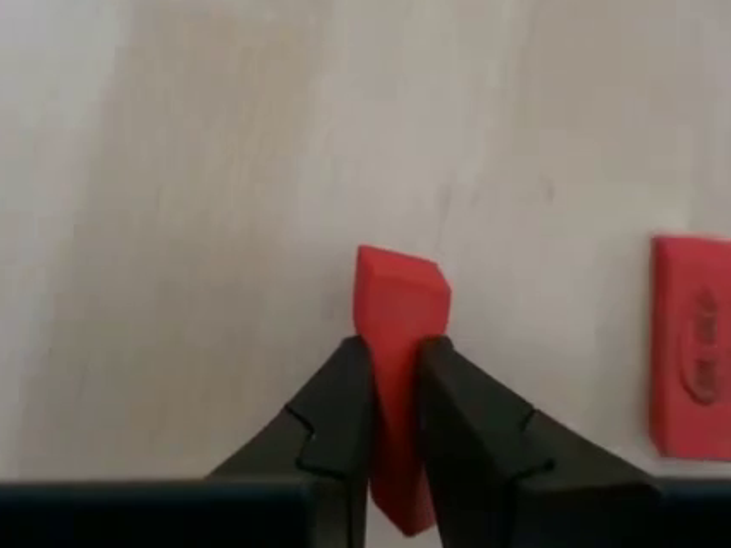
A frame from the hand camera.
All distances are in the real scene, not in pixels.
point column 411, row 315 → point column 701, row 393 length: 6.8 cm.
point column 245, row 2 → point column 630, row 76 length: 9.4 cm.
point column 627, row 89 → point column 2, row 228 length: 14.9 cm.
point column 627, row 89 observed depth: 13.5 cm.
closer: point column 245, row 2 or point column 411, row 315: Point column 411, row 315.
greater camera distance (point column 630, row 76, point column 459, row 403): Point column 630, row 76.
